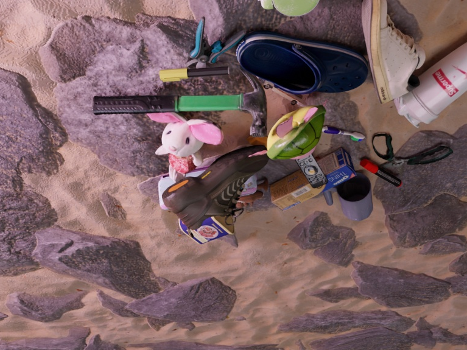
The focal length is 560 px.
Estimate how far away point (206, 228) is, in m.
1.338
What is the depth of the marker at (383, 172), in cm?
135.1
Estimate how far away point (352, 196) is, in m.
1.333
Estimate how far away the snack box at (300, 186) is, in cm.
130.6
